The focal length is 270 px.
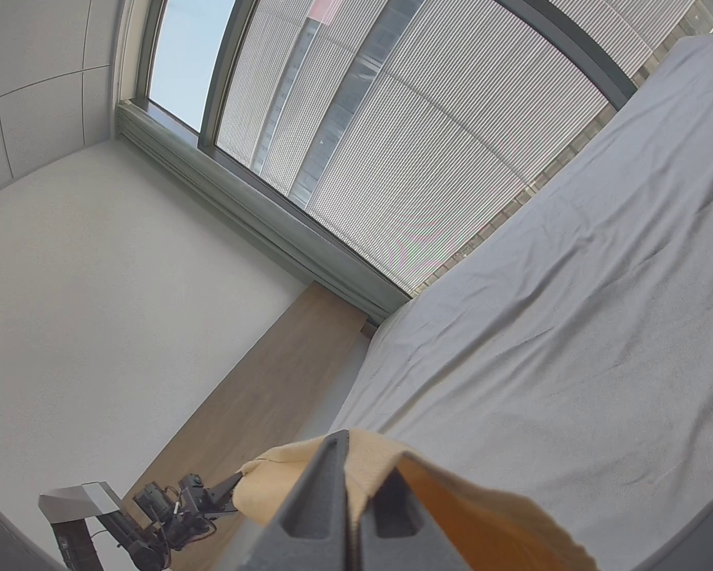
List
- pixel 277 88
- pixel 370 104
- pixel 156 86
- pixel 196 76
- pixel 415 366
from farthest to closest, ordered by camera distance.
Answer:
pixel 156 86 > pixel 196 76 > pixel 277 88 > pixel 370 104 > pixel 415 366

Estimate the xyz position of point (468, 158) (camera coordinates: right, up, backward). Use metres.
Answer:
(0.476, 0.540, -1.038)

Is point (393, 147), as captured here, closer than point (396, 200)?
Yes

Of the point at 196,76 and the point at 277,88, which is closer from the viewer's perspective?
the point at 277,88

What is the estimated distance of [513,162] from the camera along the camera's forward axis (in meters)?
0.97

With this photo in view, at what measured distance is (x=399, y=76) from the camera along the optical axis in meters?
0.95

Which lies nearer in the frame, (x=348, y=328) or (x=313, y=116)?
(x=313, y=116)

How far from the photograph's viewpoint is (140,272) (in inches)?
45.00

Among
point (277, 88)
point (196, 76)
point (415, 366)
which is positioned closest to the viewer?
point (415, 366)

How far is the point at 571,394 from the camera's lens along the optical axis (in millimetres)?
300

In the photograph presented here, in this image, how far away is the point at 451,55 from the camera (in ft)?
2.73

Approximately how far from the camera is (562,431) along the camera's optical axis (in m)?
0.27

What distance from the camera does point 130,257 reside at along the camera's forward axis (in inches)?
45.34

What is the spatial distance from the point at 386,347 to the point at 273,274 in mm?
825

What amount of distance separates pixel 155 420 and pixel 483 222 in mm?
1631

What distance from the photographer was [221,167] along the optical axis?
4.559 ft

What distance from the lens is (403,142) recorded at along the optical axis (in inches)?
43.63

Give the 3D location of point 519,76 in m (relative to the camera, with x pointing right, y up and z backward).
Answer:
(0.629, 0.802, -0.777)

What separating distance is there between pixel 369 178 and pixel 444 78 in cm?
56.7

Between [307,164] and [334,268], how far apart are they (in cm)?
58.2

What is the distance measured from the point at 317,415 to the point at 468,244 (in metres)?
1.07

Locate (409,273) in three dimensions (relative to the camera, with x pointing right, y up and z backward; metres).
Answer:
(0.293, 0.068, -1.457)

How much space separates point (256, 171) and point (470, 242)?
130.6cm
